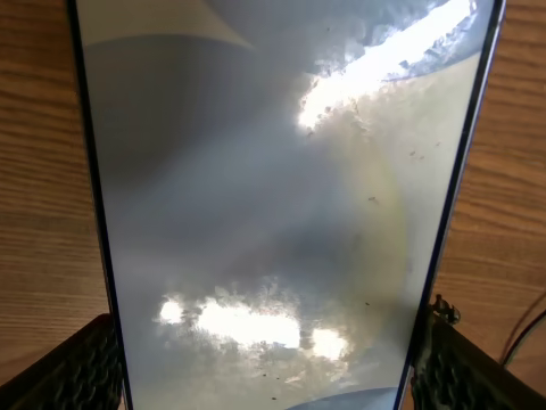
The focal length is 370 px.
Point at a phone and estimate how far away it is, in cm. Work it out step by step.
Pixel: (274, 205)
Opposite edges: (96, 205), (453, 205)
Size in pixels = 453 - 96 = 357 px
Physical size ~ 7.9 cm
Distance = focal length * physical size / size in pixels = 370 * 7.9 / 357 = 8.2 cm
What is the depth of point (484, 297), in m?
0.28
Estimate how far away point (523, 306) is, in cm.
28.9
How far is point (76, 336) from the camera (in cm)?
7.8
